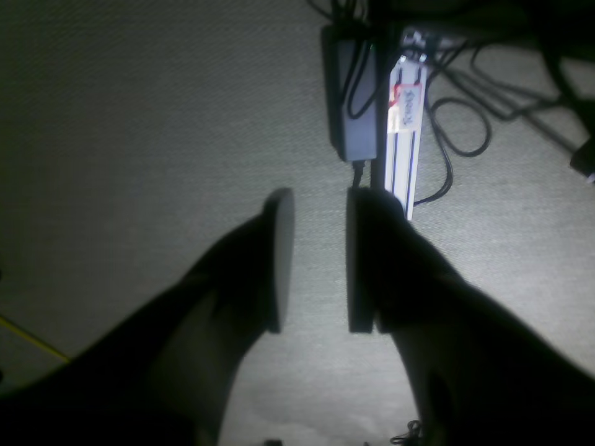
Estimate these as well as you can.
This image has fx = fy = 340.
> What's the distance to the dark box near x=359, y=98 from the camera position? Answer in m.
0.509 metres.
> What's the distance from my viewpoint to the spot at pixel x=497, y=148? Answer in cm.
62.5 centimetres.
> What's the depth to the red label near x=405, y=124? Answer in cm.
53.5 centimetres.
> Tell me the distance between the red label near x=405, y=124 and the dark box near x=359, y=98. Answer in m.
0.090 metres.
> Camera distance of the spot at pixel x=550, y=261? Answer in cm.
77.1 centimetres.
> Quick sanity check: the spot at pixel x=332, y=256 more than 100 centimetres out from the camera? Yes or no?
No.
